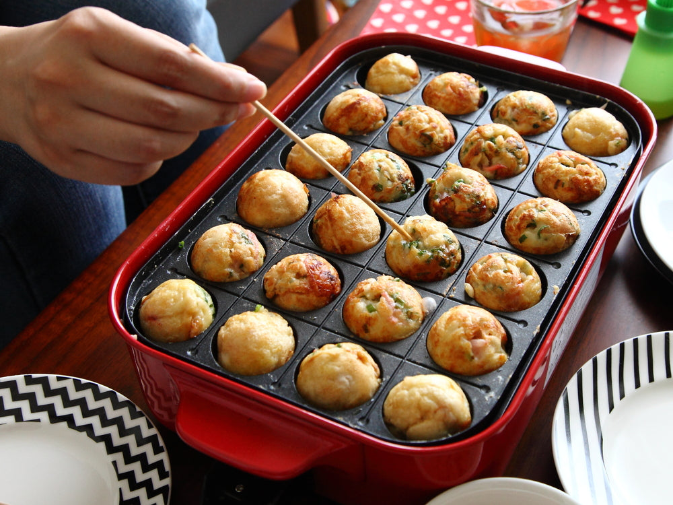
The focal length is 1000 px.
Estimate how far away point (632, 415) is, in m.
0.538
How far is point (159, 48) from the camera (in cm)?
44.5
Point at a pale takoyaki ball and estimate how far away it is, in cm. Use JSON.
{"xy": [426, 408], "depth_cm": 48.0}
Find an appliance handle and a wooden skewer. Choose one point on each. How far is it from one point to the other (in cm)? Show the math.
Appliance handle: at (250, 430), depth: about 48.5 cm
Wooden skewer: at (322, 161), depth: about 51.8 cm
Gap across the image: about 13.9 cm
Depth gap = 51.8 - 48.5 = 3.3 cm
Straight-line distance = sqrt(gap across the image^2 + depth gap^2) = sqrt(13.9^2 + 3.3^2) = 14.3 cm
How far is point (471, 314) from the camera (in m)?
0.518
